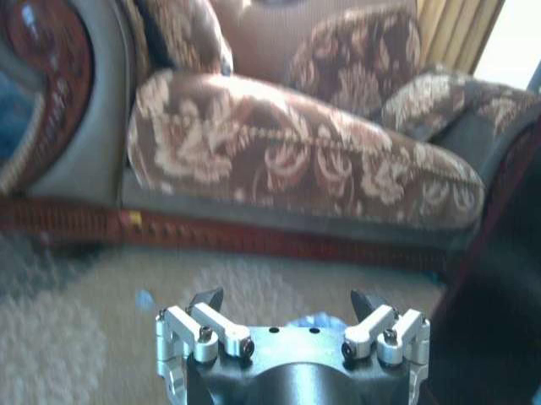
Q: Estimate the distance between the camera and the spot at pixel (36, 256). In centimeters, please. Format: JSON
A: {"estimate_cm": 77.4}
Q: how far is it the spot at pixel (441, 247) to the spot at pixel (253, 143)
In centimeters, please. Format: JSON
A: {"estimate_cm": 102.6}
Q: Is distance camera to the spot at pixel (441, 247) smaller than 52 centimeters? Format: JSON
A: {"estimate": false}
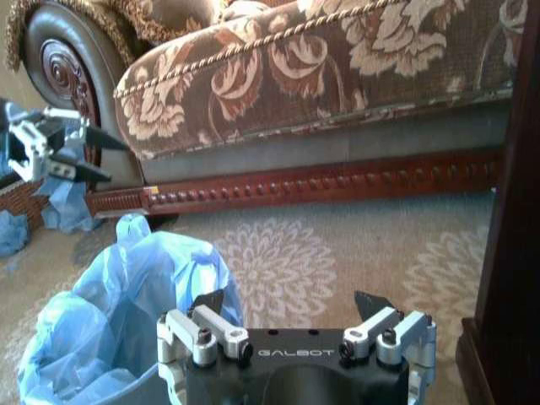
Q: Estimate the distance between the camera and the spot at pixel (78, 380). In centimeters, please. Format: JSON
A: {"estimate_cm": 29.4}
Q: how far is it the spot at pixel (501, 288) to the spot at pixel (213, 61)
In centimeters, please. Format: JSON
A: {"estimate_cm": 64.9}
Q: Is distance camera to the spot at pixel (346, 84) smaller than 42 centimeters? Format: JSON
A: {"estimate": false}
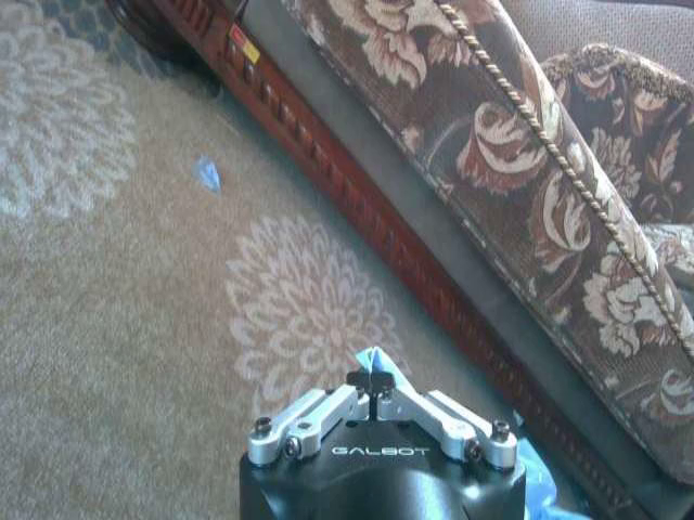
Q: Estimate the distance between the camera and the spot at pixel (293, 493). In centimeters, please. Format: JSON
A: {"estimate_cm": 11.3}
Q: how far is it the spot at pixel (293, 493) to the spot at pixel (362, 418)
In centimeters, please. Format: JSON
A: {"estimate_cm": 5.7}
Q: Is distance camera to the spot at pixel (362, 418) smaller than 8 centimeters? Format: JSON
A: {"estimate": false}
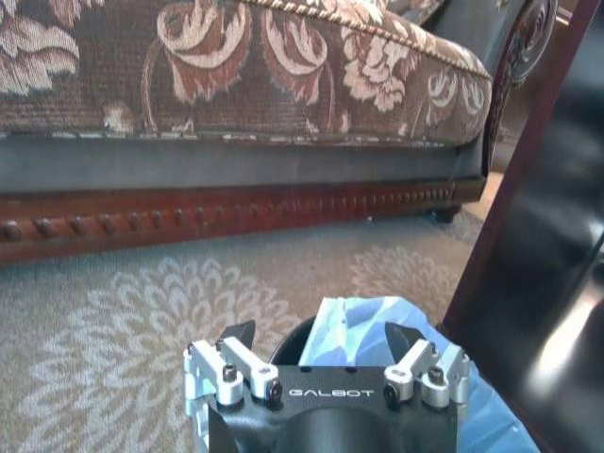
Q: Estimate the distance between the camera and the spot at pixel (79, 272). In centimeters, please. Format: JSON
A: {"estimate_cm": 59.7}
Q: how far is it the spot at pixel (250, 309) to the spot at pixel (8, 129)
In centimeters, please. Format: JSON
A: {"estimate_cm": 42.9}
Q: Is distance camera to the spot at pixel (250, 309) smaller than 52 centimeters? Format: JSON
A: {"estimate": false}
